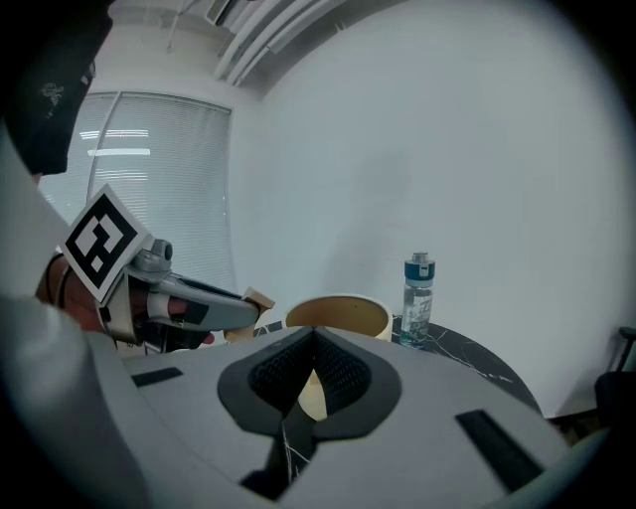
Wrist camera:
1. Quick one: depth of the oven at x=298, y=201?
This image doesn't seem to have an oven in it.
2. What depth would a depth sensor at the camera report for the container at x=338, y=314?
Depth: 32.3 centimeters.
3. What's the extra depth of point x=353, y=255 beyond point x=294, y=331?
58.9 centimeters.
